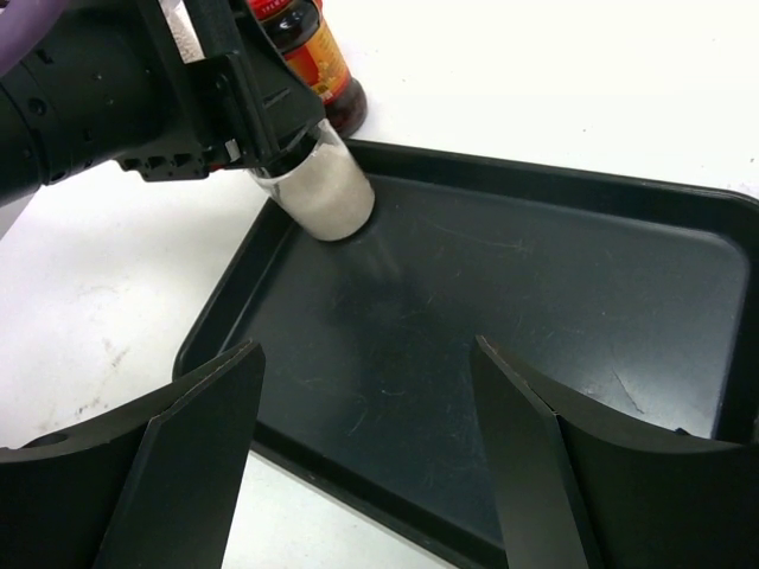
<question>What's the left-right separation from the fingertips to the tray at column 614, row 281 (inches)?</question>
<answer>Probably 5.8 in right.</answer>
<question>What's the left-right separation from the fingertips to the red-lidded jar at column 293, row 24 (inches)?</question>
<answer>Probably 2.1 in left.</answer>
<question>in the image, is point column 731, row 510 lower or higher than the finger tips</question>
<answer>In the image, point column 731, row 510 appears lower than the finger tips.</answer>
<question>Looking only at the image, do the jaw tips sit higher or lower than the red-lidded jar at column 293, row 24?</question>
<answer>In the image, the jaw tips appear lower than the red-lidded jar at column 293, row 24.</answer>
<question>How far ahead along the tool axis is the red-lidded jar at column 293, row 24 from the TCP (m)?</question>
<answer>0.266 m forward.</answer>
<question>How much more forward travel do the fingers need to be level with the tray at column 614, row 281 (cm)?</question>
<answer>10.2 cm along the approach axis.</answer>
